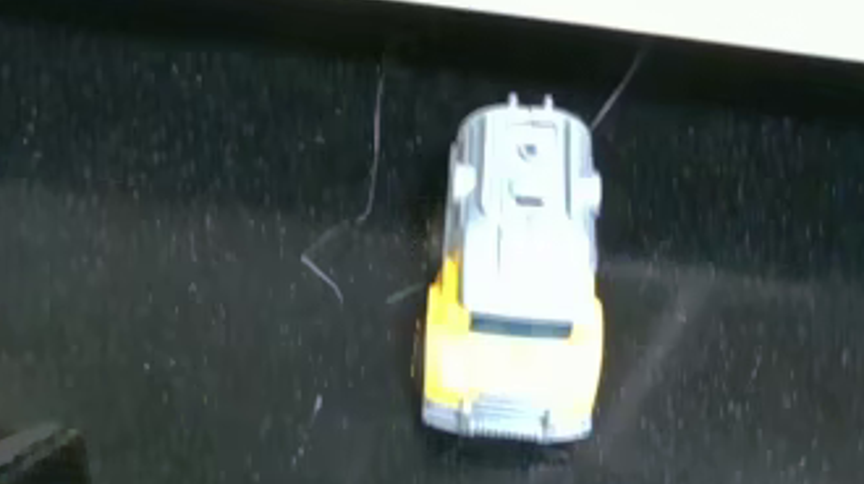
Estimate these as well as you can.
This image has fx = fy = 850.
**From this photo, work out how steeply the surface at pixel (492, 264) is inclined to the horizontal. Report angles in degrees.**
9

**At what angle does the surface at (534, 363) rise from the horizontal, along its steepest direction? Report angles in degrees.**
37

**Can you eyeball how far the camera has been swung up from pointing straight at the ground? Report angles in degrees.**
32

